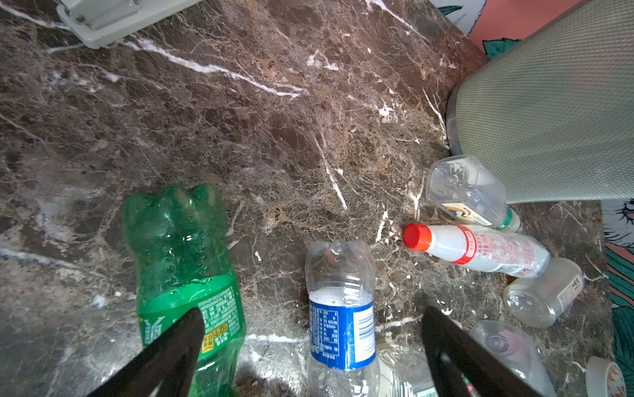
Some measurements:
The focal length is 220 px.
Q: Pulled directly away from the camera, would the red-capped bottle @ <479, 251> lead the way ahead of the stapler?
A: yes
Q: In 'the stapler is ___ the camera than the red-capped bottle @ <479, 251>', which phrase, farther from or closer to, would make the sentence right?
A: closer to
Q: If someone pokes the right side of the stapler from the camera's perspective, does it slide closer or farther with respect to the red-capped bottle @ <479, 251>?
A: farther
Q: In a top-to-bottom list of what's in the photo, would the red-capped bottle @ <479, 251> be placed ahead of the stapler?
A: no
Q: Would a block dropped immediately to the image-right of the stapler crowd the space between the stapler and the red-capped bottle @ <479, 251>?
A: yes
